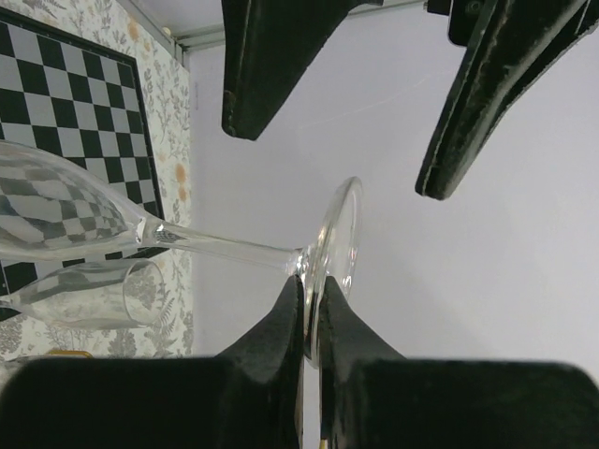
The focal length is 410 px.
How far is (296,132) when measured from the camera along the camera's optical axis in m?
0.822

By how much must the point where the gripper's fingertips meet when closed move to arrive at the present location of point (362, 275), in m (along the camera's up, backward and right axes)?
(-0.075, -0.604, 0.114)

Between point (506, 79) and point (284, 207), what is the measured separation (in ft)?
2.360

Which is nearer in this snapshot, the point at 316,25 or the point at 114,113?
the point at 316,25

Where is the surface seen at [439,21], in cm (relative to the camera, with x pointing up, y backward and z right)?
(39.7, -78.4, 27.5)

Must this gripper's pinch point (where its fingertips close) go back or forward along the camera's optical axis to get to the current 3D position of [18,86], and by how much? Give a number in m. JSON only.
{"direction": "forward", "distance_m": 0.297}

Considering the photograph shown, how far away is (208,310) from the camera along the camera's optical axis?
81.4cm

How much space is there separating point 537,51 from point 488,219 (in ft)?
2.259

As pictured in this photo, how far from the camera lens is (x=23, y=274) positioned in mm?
430

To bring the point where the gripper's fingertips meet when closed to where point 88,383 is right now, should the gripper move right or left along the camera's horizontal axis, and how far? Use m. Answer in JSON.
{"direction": "left", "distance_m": 0.022}

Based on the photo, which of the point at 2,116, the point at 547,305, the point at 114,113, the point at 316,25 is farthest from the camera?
the point at 547,305

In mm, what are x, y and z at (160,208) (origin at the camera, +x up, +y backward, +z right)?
(27, -688, -233)

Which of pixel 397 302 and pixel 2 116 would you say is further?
pixel 397 302

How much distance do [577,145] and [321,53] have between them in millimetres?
512

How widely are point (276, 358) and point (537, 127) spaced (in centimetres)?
80.2

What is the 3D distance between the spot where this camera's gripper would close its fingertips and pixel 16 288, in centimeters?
40.2

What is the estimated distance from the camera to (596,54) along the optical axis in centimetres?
70.5

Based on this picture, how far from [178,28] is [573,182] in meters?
0.835

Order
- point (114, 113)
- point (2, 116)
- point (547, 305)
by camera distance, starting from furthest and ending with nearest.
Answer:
point (547, 305), point (114, 113), point (2, 116)

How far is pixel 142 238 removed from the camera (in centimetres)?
16.4

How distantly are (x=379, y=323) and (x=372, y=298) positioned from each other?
0.046m

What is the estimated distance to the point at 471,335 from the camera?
2.280 ft

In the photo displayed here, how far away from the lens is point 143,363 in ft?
0.113

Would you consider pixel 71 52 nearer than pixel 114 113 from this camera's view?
Yes

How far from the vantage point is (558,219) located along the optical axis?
68.8 cm

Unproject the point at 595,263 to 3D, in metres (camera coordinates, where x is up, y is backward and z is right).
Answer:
(-0.066, -0.665, 0.505)

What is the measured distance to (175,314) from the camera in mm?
741
